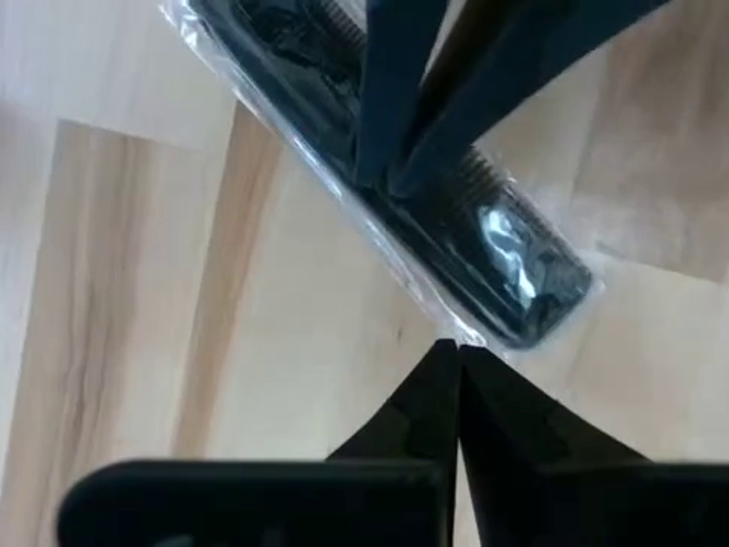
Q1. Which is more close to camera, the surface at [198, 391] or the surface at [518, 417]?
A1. The closer one is the surface at [518, 417].

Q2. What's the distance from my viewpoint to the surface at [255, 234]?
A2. That's 129 millimetres.

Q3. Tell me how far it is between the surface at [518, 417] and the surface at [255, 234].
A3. It comes to 84 millimetres.

